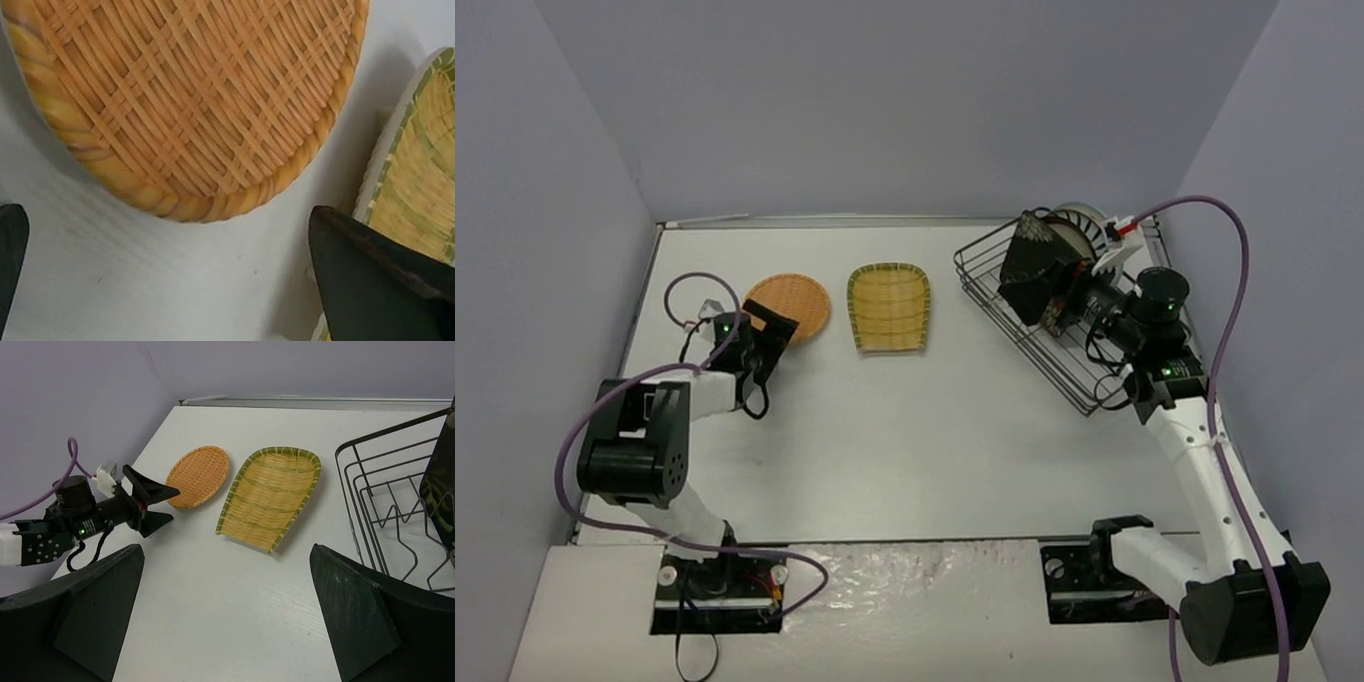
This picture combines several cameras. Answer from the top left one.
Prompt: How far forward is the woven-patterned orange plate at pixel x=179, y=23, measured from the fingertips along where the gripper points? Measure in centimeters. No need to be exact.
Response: 6 centimetres.

